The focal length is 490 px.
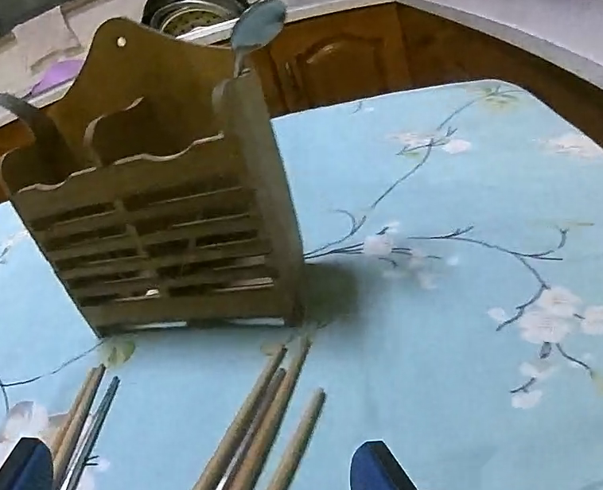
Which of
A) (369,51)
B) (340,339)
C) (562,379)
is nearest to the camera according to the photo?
(562,379)

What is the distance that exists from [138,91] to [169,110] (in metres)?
0.022

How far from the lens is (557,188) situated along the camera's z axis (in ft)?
1.093

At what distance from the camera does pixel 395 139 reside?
44.8 cm

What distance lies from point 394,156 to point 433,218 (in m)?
0.109

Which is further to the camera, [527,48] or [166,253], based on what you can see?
[527,48]

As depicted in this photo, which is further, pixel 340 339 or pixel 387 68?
pixel 387 68

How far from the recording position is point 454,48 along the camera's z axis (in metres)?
0.871

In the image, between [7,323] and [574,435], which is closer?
[574,435]

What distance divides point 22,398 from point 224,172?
0.197 metres

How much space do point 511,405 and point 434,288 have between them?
3.52 inches

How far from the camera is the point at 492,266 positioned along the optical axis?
0.913 feet

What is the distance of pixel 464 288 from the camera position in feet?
0.880

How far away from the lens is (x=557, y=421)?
0.186m

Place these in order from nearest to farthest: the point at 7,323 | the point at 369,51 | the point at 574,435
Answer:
the point at 574,435
the point at 7,323
the point at 369,51

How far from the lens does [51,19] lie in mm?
1531

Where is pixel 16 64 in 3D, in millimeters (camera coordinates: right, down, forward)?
(-1076, -768, 1622)

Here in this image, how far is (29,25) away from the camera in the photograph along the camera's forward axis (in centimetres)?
152.7

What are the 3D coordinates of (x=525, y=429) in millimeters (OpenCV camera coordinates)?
(101, 74, 187)

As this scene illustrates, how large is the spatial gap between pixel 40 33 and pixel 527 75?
1683 millimetres

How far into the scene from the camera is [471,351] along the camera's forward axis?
23.0 cm

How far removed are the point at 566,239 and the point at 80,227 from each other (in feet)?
0.966

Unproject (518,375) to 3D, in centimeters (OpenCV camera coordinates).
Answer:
(10.5, 5.7, 21.1)
